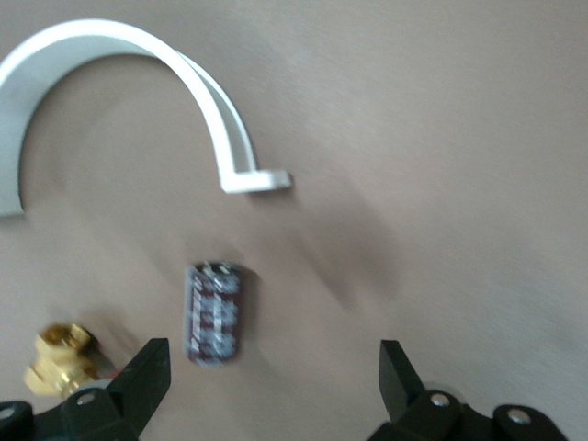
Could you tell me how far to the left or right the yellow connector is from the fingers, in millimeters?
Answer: 127 left
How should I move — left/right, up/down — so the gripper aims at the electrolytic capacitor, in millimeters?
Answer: 29 left, 19 up
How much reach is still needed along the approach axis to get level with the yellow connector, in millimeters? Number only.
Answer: 38
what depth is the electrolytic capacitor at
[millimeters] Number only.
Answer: 172
